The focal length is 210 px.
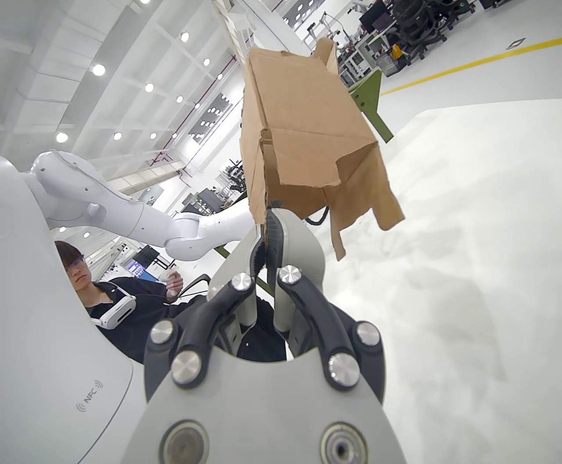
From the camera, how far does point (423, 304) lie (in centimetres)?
25.1

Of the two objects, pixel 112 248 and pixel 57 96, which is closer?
pixel 57 96

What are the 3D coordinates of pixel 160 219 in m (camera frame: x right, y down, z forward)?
(-0.272, -0.012, 0.520)

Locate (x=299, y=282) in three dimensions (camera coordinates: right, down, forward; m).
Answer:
(0.011, 0.023, 0.082)

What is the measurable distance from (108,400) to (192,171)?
6.39 meters

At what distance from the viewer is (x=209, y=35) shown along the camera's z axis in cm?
490.7

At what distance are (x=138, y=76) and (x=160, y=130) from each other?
187.3 centimetres

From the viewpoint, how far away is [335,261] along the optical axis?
445 millimetres

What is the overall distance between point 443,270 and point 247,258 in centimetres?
28.1

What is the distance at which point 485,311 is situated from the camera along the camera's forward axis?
195mm

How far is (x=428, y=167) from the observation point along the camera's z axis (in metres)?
0.39

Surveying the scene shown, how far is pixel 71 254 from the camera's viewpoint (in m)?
0.80

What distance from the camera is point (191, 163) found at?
6.06 m

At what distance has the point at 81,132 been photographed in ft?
13.59

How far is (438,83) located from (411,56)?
1652 millimetres

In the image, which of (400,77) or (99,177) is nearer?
(99,177)
